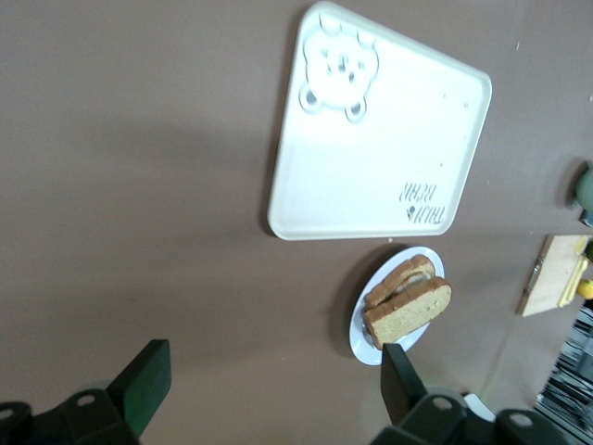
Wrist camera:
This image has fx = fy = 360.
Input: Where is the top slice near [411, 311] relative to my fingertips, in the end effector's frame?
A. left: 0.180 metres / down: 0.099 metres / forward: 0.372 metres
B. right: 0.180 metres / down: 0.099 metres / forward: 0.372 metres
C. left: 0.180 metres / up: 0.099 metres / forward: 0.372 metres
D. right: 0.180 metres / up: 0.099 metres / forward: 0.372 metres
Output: B.
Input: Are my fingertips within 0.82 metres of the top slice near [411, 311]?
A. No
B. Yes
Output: B.
